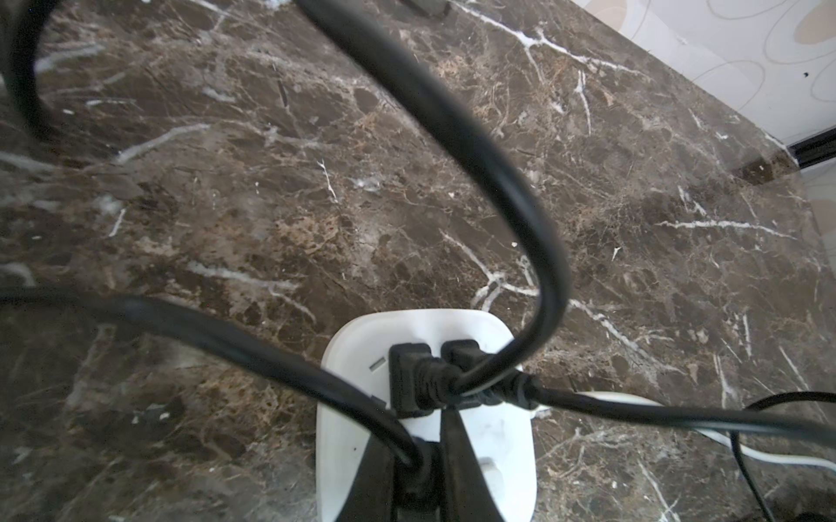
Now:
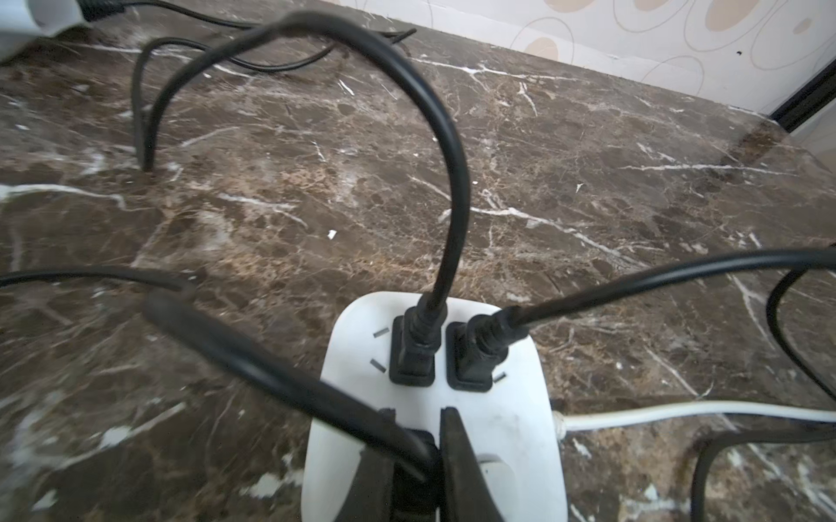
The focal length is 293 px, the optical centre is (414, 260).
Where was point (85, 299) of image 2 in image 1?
[6, 467]
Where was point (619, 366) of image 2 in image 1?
[615, 485]
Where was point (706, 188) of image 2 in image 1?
[723, 255]
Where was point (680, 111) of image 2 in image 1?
[724, 138]
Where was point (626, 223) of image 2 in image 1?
[649, 305]
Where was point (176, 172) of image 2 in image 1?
[116, 218]
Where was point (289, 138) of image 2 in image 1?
[287, 155]
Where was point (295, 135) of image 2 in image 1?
[295, 150]
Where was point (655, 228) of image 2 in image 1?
[672, 311]
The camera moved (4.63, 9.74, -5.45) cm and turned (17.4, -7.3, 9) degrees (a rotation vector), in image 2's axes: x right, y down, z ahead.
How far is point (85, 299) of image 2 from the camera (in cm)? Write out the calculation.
Same point in image 1: (6, 467)
Lens distortion: small, but non-square pixels can throw off triangulation
Depth ≈ 14.2 cm
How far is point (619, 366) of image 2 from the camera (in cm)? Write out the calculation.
Same point in image 1: (615, 485)
Lens distortion: small, but non-square pixels can throw off triangulation
Depth ≈ 17.6 cm
